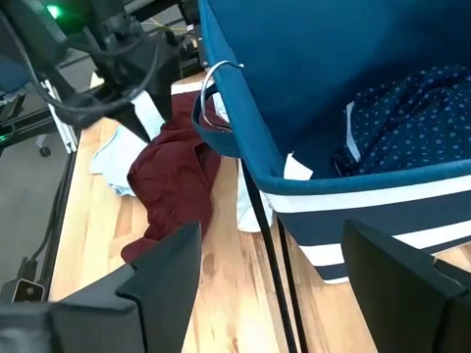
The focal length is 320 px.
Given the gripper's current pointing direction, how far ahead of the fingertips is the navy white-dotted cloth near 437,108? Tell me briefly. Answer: About 26.9 centimeters along the axis.
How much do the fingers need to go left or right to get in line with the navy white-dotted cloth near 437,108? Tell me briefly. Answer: 20.5 centimeters to the right, more or less.
